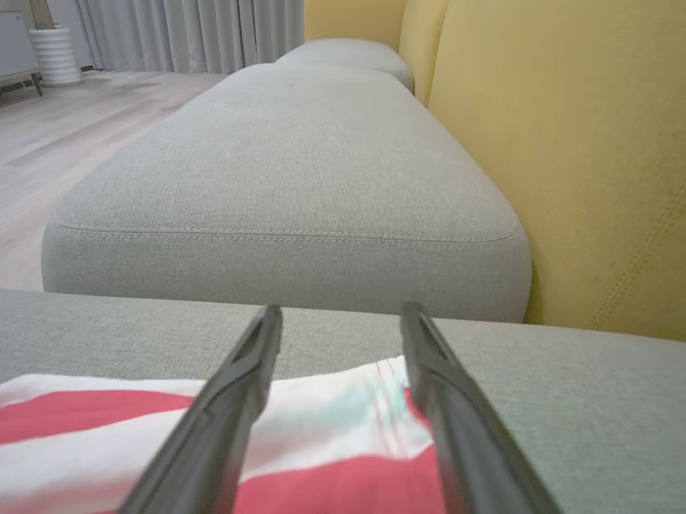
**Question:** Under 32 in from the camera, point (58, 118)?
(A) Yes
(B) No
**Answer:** B

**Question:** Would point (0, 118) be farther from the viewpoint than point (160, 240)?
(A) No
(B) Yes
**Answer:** B

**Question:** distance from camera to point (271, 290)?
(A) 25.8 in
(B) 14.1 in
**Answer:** B

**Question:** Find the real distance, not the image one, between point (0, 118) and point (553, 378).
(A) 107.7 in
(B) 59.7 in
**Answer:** A

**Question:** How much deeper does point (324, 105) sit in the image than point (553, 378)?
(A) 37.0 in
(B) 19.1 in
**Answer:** B

